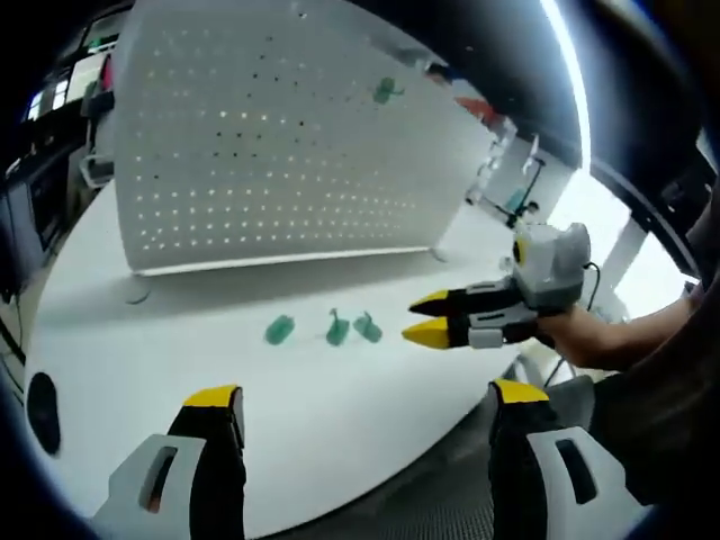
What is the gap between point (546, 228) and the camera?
161mm

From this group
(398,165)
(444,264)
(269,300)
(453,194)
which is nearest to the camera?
(269,300)

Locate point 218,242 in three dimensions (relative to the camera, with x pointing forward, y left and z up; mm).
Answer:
(304, 213, 48)

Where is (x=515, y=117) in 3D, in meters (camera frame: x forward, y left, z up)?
(3.101, -2.891, 2.989)

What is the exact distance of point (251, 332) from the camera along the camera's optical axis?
0.273m

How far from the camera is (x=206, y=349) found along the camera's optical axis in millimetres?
227

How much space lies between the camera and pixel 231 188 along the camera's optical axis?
0.868 feet

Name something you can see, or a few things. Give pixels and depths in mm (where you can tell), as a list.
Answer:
- white perforated mounting plate (270, 146): 257 mm
- thin upright stem (334, 314)
- squat green block (279, 329): 280 mm
- white bench (338, 416): 229 mm

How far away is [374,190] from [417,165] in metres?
0.106

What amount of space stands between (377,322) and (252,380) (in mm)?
209

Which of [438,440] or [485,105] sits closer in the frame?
[438,440]

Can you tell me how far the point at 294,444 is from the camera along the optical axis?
187 mm

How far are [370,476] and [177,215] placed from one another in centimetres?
38.5

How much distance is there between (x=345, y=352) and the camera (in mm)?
304

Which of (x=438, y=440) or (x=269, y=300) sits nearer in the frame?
(x=438, y=440)

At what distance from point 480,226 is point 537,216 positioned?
4.019m

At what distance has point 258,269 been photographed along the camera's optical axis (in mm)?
362

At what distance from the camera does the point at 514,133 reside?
3669 mm
